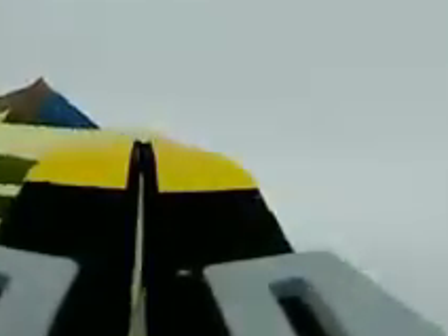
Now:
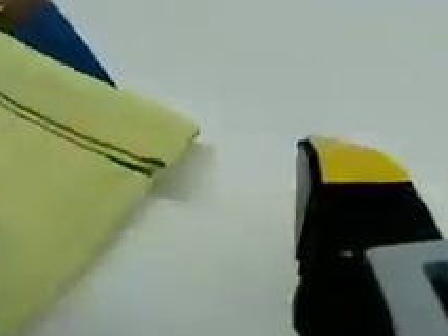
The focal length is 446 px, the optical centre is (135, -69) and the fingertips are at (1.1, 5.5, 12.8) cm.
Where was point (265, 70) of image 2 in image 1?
[256, 98]
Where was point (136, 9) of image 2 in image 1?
[126, 75]
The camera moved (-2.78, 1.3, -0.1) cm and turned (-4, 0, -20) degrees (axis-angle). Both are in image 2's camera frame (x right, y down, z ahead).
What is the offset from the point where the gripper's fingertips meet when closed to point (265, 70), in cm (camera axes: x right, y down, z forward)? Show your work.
Same point in image 1: (256, 98)
Lens distortion: significant, but it mostly cancels in the depth
Without the rotation = (256, 98) rotated by (4, 0, 20) degrees = (195, 94)
Parallax in x = 195 - 265 = -70 px
Pixels from centre = 195 - 135 = 60 px
Depth = (focal length * move right - pixels from centre * move ahead) / parallax = (446 * (-2.78) - 60 * (-0.1)) / (-70) = (-1239.88 - (-6)) / (-70) = -1233.88 / (-70) = 17.6 cm
Right of the camera ~ 5.4 cm
Down from the camera ~ 5.9 cm
Offset = (right, down, depth) - fingertips = (5.4, 5.9, 17.6) - (1.1, 5.5, 12.8) = (4.3, 0.4, 4.8) cm
Between the fingers? no
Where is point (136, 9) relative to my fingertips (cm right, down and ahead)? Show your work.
Same point in image 1: (126, 75)
Lens distortion: small
Without the rotation = (126, 75) rotated by (4, 0, 20) degrees = (84, 30)
Parallax in x = 84 - 136 = -52 px
Pixels from centre = 84 - 135 = -51 px
Depth = (focal length * move right - pixels from centre * move ahead) / parallax = (446 * (-2.78) - (-51) * (-0.1)) / (-52) = (-1239.88 - 5.1) / (-52) = -1244.98 / (-52) = 23.9 cm
Right of the camera = (x - centre x) * depth / focal length = (136 - 135) * 23.9 / 446 = 0.1 cm
Down from the camera = (y - centre y) * depth / focal length = (9 - (-69)) * 23.9 / 446 = 4.2 cm
Offset = (right, down, depth) - fingertips = (0.1, 4.2, 23.9) - (1.1, 5.5, 12.8) = (-1.0, -1.3, 11.1) cm
Between the fingers? no
